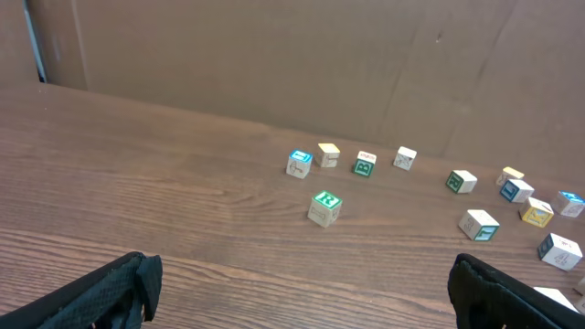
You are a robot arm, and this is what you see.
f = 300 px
If the image were flipped left-to-right, on which side of the blue-edged cube seen at (516, 191) would the blue-lettered cube seen at (299, 158) be, left or right? -> right
Seen from the camera, does reaching the blue-lettered cube seen at (299, 158) from its left put the hand between the blue-edged cube seen at (516, 191) and the blue-lettered cube seen at (299, 158)? -> no
Ranked by vertical place in the image, with rank 1 nearest the top edge, which of the pale cube seen at (559, 251) or the blue-edged cube seen at (516, 191) has the higher-numbered rank? -> the pale cube
